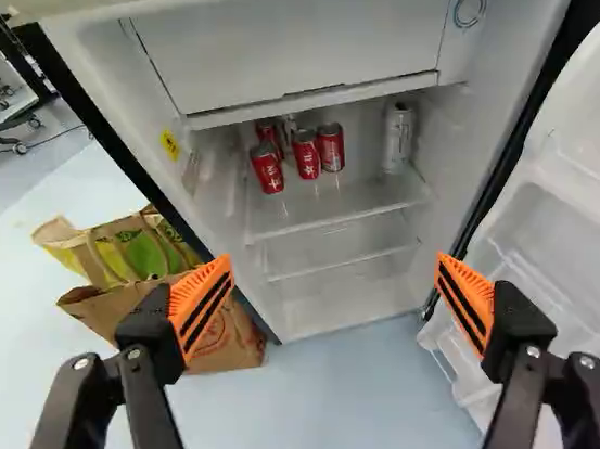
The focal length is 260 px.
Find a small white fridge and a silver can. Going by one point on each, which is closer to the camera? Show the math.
Small white fridge: pixel (300, 100), depth: about 33.9 cm
Silver can: pixel (398, 138), depth: about 51.6 cm
Compare the depths: 33.9 < 51.6
Answer: small white fridge
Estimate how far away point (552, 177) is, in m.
0.235
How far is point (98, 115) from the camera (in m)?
0.215
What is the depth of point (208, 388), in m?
0.653
